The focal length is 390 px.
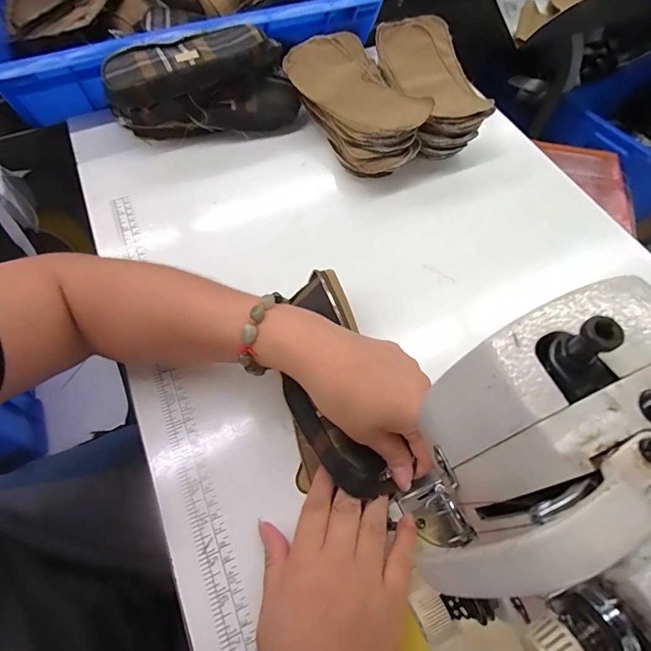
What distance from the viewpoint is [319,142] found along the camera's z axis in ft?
1.61

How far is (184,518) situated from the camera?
0.29m

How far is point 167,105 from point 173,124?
0.077 feet

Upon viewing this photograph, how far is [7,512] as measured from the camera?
0.38 metres

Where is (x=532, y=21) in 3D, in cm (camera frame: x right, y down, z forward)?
(41.4, -60.9, 78.9)

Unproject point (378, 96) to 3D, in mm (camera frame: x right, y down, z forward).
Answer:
(63, -273, 470)

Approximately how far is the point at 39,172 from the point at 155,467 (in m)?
0.62

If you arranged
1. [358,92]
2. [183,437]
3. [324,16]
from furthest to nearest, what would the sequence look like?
[324,16] → [358,92] → [183,437]

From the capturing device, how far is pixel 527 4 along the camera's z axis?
79.3 centimetres

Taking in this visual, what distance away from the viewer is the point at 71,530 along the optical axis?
370mm

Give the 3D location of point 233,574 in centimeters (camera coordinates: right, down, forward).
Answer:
(-6.5, 17.5, 27.7)

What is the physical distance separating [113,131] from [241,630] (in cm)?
54.5

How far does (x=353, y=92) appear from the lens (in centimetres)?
47.5

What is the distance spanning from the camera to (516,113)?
1.09m

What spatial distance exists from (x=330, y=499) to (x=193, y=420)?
5.18 inches

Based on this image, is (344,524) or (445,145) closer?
(344,524)

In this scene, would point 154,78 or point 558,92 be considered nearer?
point 154,78

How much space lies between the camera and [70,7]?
22.04 inches

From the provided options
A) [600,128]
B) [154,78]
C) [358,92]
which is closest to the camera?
[154,78]

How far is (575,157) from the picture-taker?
0.92 m

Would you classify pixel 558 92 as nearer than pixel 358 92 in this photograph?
No

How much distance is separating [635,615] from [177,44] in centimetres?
58.5

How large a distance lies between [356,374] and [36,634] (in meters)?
0.29
